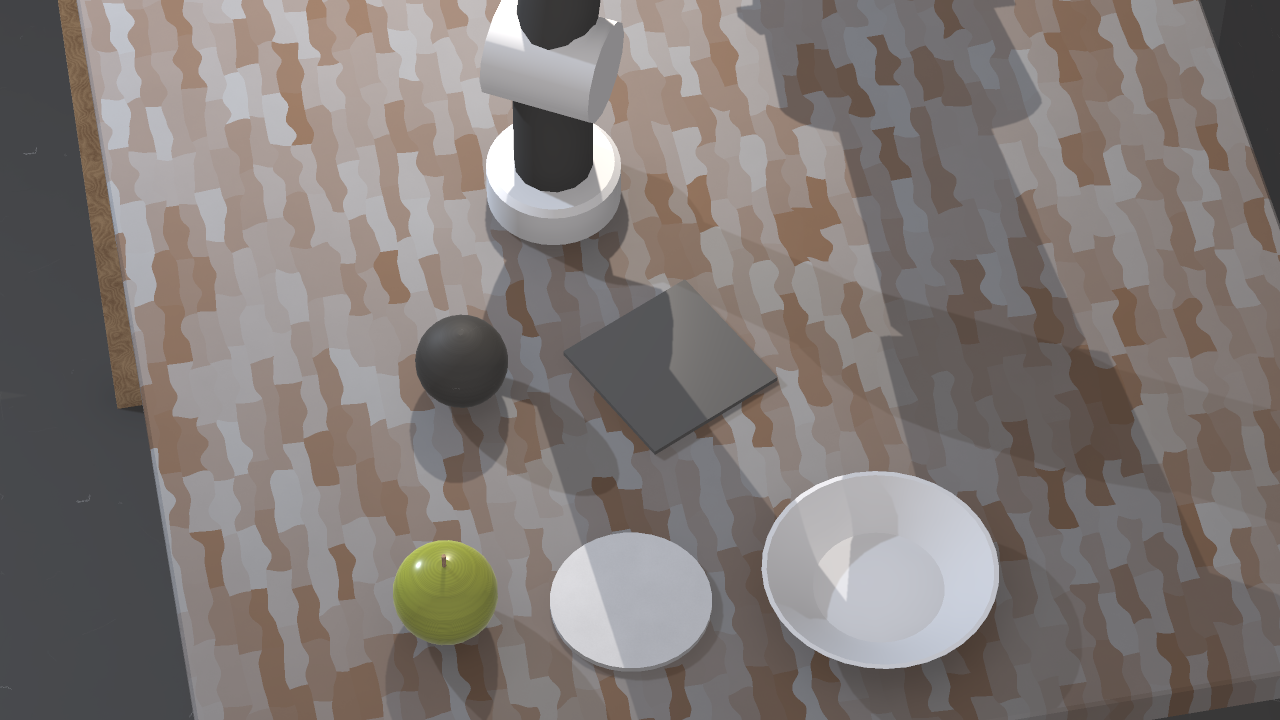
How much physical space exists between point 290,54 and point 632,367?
337 millimetres

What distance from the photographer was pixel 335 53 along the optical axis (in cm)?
298.0

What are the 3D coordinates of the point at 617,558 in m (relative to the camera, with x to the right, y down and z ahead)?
(-0.013, 0.119, 2.742)

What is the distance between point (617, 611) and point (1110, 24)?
56.3cm

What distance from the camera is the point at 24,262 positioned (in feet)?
12.364

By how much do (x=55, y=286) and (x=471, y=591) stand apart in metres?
1.163

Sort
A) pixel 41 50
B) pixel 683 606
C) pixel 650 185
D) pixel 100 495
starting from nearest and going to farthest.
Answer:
1. pixel 683 606
2. pixel 650 185
3. pixel 100 495
4. pixel 41 50

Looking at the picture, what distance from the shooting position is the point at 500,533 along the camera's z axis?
2.757m

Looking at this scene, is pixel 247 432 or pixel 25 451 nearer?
pixel 247 432

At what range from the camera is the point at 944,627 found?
8.883 ft

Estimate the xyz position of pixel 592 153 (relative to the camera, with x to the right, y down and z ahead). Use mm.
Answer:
(-30, -129, 2871)

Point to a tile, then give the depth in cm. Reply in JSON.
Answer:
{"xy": [670, 366], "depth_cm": 282.7}

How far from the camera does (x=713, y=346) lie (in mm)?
2837

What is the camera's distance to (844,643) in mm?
2701

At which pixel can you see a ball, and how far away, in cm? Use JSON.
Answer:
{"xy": [461, 361], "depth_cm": 277.0}

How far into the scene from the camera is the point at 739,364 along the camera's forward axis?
282.9 centimetres

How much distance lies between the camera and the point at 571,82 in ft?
9.083

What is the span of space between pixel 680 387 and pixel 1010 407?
0.665ft

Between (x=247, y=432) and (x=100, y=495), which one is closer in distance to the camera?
(x=247, y=432)
